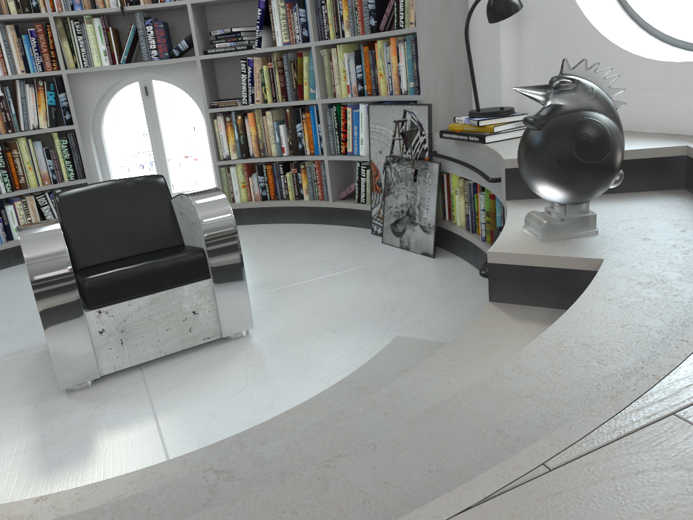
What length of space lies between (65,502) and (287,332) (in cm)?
132

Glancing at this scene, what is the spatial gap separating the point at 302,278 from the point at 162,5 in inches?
91.1

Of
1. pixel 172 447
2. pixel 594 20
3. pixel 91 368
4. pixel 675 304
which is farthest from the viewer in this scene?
pixel 594 20

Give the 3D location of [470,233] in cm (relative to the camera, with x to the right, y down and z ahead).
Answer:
(68, -5, 328)

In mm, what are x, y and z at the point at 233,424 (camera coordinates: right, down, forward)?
(-388, 625, 2052)

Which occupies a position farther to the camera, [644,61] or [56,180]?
[56,180]

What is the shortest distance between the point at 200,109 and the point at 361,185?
5.36 ft

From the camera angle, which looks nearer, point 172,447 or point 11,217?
point 172,447

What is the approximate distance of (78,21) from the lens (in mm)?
4227

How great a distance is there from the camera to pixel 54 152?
4.31m

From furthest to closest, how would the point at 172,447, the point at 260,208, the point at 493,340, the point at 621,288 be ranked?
the point at 260,208 > the point at 172,447 > the point at 493,340 > the point at 621,288

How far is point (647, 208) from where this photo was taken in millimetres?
2182

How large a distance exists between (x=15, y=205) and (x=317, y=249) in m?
2.19

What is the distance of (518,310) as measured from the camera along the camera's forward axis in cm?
188

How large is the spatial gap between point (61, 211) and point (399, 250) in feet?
6.21

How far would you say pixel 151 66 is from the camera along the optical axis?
4664 millimetres

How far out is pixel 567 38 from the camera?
3.01 metres

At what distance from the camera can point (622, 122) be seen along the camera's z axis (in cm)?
283

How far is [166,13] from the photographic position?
14.9 feet

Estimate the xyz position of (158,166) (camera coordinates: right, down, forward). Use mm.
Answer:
(-1561, -622, 4970)

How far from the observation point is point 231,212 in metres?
2.59

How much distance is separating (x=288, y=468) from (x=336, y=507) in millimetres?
393
